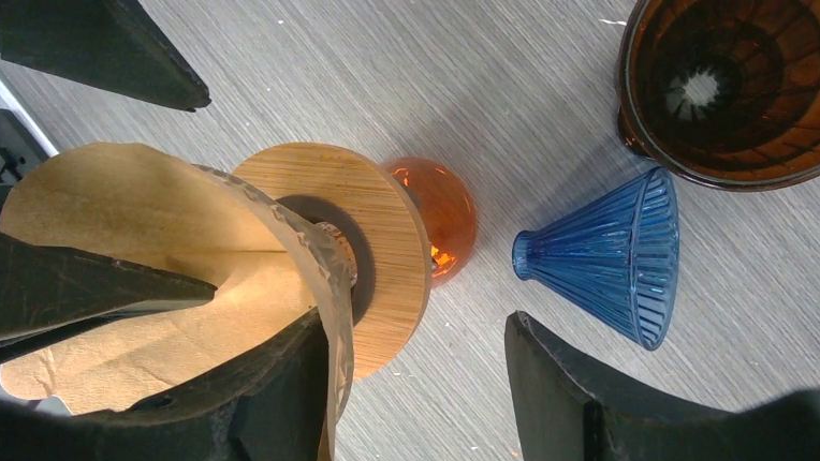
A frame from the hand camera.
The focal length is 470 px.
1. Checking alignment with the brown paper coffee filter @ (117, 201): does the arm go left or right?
left
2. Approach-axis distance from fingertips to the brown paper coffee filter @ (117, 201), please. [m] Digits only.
0.011
